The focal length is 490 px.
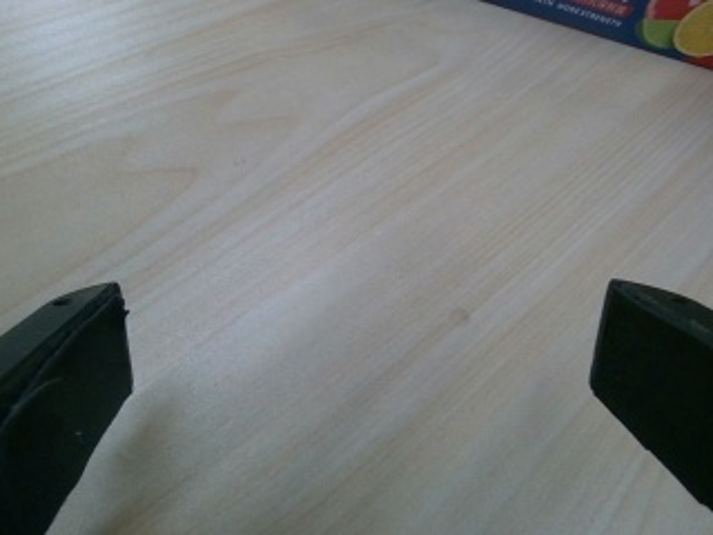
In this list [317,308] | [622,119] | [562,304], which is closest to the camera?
[317,308]

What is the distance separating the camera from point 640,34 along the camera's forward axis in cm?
24.8

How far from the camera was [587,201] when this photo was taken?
0.192 metres

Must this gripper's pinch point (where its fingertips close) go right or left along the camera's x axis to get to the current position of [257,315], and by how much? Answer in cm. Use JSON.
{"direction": "left", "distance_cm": 2.7}

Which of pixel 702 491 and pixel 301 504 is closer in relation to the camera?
pixel 702 491

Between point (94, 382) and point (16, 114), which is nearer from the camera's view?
point (94, 382)

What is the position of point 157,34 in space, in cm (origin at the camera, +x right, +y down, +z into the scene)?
(-7.4, -8.6, 17.2)

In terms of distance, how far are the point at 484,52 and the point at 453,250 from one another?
106 millimetres

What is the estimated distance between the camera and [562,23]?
243 mm

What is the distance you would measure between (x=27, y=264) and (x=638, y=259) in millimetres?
201

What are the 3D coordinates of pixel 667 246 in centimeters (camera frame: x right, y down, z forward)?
(11.7, -0.8, 19.3)

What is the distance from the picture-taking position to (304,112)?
0.174 m

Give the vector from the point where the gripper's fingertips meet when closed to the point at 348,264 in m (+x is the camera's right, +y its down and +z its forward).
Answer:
(-0.002, -0.009, 0.037)

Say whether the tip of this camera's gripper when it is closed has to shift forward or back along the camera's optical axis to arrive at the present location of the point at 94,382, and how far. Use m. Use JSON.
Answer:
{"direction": "back", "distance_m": 0.039}

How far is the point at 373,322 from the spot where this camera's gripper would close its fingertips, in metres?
0.032

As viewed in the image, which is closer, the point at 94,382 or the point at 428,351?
the point at 94,382

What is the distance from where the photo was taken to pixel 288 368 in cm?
13.1

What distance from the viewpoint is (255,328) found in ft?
0.438

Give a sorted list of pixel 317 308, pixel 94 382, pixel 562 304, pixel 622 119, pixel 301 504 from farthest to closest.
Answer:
pixel 622 119
pixel 562 304
pixel 317 308
pixel 301 504
pixel 94 382

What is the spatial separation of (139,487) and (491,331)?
0.353 ft

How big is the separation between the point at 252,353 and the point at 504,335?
3.07 inches

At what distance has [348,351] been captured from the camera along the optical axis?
5.45 inches

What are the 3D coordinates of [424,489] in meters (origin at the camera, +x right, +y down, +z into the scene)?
(0.017, 0.058, 0.127)

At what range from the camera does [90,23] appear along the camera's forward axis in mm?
166

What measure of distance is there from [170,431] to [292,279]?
0.175ft

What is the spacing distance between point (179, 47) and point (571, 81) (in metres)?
0.169

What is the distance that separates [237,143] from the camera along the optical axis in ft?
0.524
